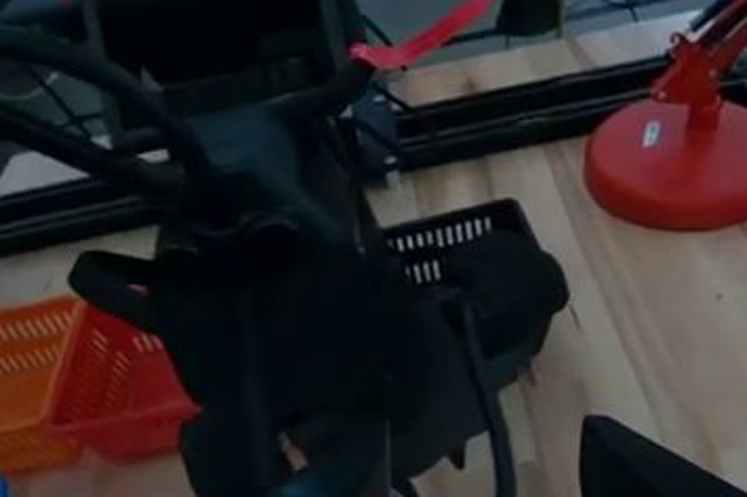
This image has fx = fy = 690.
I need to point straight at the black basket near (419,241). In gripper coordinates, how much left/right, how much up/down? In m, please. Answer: left by 0.015, down by 0.058
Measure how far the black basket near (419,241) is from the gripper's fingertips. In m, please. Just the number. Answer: 0.391
